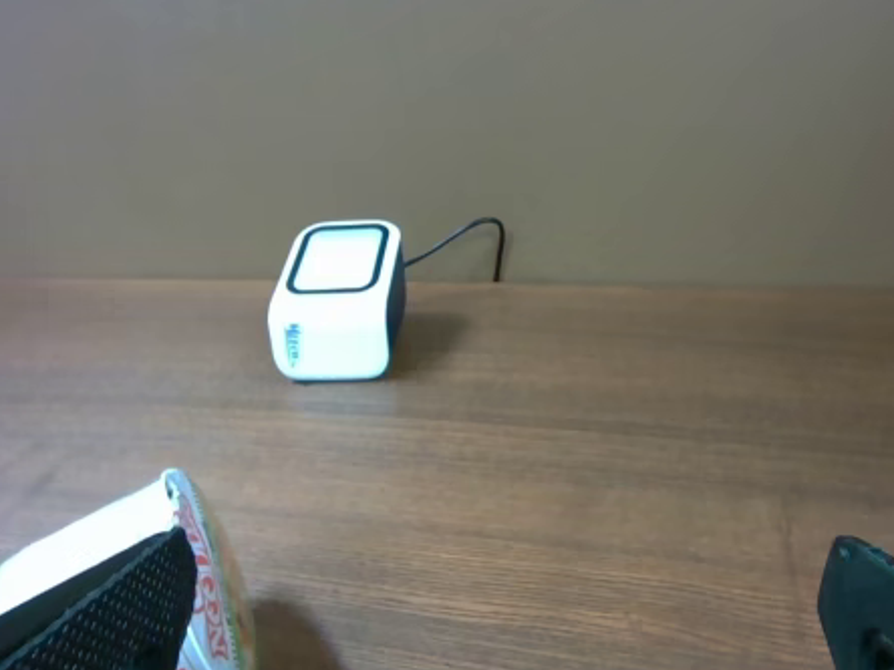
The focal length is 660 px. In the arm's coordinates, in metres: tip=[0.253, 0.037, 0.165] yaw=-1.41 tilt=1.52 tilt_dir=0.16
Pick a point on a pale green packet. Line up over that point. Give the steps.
Pale green packet: at (216, 660)
Where the gripper would land: below the image
Gap right in the image ≈ -0.110 m
Gap up in the image ≈ 0.080 m
Image right, in the arm's axes = (cos(yaw), sin(yaw)) = (cos(-1.41), sin(-1.41)) = (0.160, -0.987)
Image up, in the arm's axes = (-sin(yaw), cos(yaw)) = (0.987, 0.160)
Move = gap right × image right + gap up × image up = -0.110 × (0.160, -0.987) + 0.080 × (0.987, 0.160) = (0.061, 0.121) m
New position = tip + move = (0.253, 0.037) + (0.061, 0.121) = (0.314, 0.158) m
Length of the move = √(0.061² + 0.121²) = 0.136 m
Already lined up (within 0.02 m)? 0.136 ≥ 0.02, so no
